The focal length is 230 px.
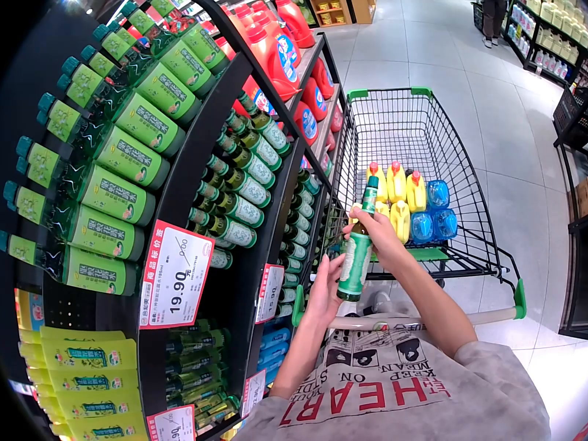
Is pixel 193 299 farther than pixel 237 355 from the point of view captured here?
No

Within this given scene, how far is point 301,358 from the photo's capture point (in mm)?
365

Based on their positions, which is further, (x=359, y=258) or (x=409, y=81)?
(x=409, y=81)

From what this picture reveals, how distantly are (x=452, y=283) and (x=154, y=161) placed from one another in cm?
146.0

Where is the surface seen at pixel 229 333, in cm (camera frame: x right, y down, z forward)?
(-17.1, 28.5, 51.1)

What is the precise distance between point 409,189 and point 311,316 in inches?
23.56

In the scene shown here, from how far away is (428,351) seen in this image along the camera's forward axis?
0.269 meters

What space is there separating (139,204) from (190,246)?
0.093 m

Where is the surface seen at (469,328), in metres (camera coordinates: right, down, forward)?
(0.289, 0.183, 0.259)

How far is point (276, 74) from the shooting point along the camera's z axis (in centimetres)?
66.1

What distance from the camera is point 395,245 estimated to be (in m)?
0.341

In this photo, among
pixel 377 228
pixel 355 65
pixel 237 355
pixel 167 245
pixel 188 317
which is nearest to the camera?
pixel 167 245

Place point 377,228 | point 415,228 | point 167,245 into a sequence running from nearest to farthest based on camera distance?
point 167,245 → point 377,228 → point 415,228

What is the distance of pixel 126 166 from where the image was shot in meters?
0.221

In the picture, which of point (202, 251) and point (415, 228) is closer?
point (202, 251)

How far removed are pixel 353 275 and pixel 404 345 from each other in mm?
164

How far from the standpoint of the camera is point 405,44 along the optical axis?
1.851 metres

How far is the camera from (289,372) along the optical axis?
352mm

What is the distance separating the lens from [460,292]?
102.8cm

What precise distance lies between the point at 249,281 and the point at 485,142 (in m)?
1.895

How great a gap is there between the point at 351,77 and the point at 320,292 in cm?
223.4

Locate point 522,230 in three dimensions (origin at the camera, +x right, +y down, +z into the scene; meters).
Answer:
(1.486, 0.060, 0.897)

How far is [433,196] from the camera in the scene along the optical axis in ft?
2.324
